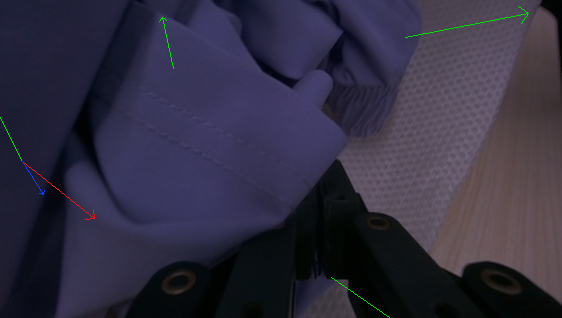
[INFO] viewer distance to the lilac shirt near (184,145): 7.0 centimetres
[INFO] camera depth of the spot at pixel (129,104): 6.9 centimetres
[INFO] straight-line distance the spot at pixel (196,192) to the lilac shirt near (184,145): 1.2 centimetres
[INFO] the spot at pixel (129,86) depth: 6.9 centimetres
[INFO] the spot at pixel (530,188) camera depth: 15.8 centimetres
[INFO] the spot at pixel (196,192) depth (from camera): 7.0 centimetres
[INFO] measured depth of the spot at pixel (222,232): 6.8 centimetres
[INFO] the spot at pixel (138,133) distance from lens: 7.0 centimetres
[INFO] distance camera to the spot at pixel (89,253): 6.6 centimetres
